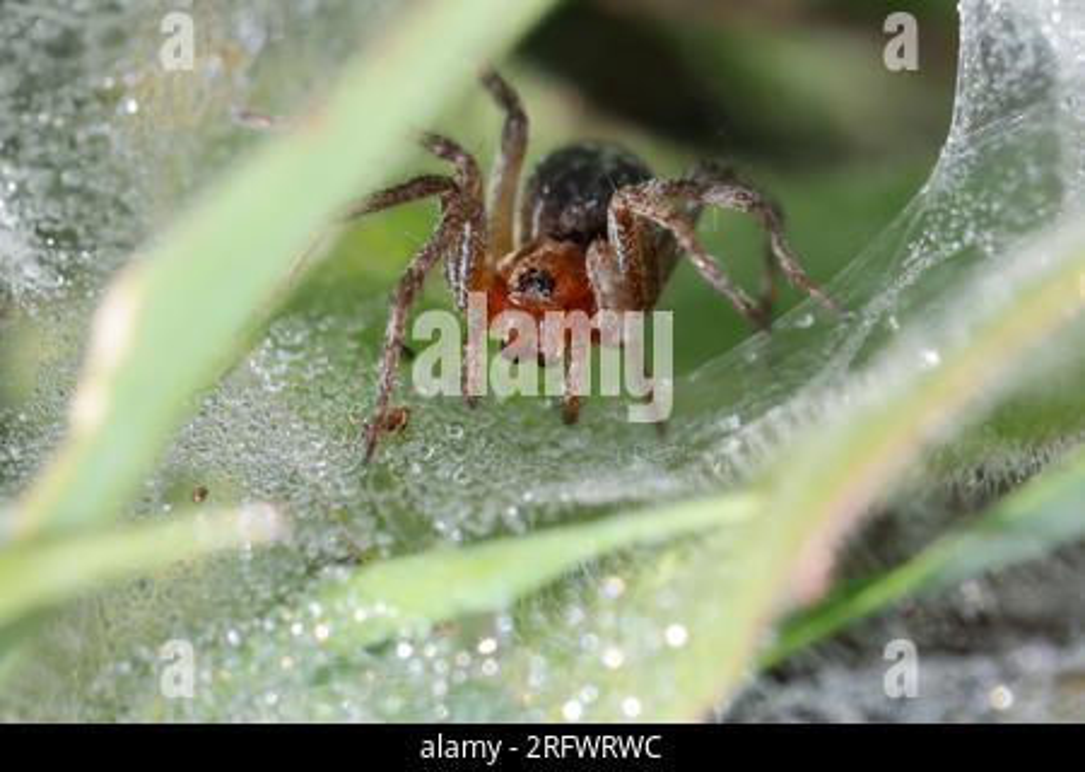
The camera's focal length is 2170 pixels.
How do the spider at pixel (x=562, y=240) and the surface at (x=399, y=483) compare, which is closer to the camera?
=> the surface at (x=399, y=483)
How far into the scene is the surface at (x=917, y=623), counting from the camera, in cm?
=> 9 centimetres
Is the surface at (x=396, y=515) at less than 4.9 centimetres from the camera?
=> no
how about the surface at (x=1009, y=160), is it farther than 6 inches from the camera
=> no
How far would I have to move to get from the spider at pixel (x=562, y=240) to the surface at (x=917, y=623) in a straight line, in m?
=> 0.03 metres
